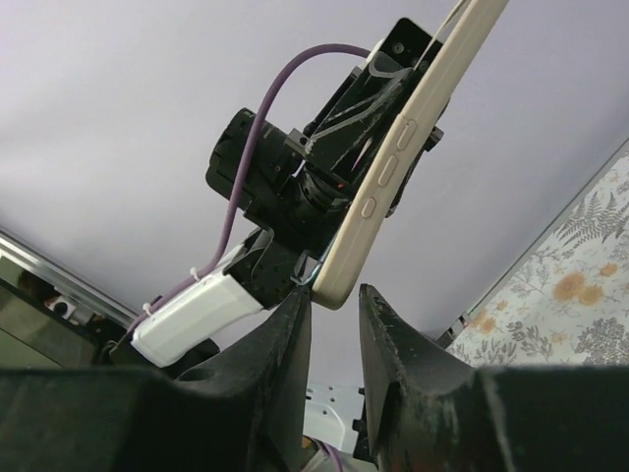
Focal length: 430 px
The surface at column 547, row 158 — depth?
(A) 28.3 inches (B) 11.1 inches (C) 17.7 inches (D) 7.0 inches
(A)

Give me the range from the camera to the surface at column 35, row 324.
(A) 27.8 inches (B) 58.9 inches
(A)

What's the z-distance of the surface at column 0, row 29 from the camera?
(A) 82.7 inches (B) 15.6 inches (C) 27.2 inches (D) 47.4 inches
(C)

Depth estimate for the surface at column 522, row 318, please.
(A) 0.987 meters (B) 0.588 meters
(B)

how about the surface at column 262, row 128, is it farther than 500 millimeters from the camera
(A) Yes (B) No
(B)

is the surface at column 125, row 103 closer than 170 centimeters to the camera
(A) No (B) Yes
(B)

